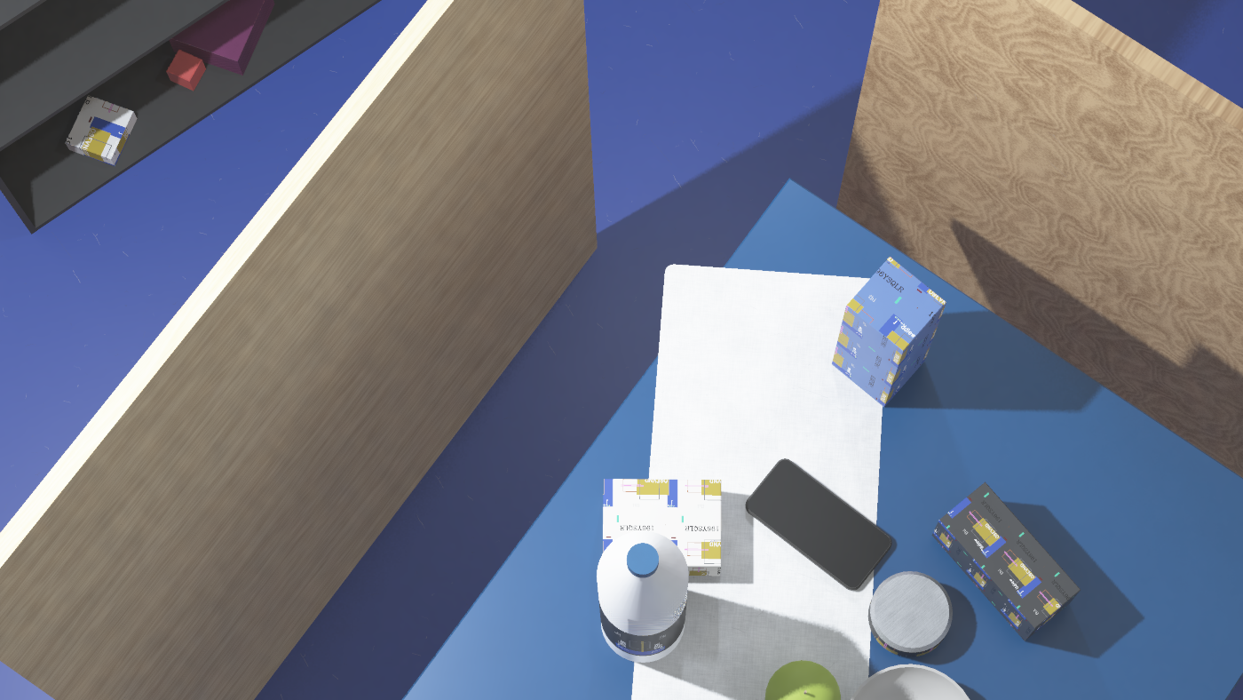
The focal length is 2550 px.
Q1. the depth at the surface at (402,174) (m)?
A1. 2.59

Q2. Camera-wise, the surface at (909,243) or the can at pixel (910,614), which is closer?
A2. can at pixel (910,614)

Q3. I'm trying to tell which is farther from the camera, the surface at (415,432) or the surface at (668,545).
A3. surface at (415,432)

